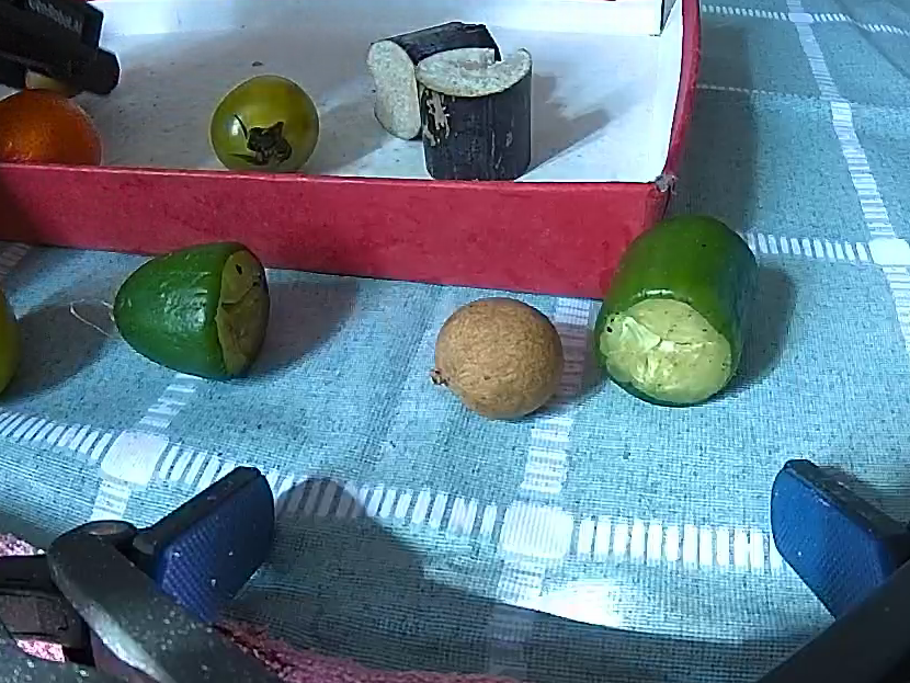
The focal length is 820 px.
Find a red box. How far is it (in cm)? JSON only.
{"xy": [270, 216], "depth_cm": 20.1}
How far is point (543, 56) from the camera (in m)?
0.324
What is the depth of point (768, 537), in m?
0.150
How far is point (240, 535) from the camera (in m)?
0.117
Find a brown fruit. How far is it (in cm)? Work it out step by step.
Position in the image: (498, 359)
Edges: (435, 350), (563, 366)
Size in pixels = sqrt((563 - 435)^2 + (366 - 350)^2) = 129 px
Actual size: about 2.7 cm
Distance = focal length * actual size / size in pixels = 820 * 2.7 / 129 = 17.2 cm
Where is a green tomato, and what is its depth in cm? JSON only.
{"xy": [263, 123], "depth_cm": 23.5}
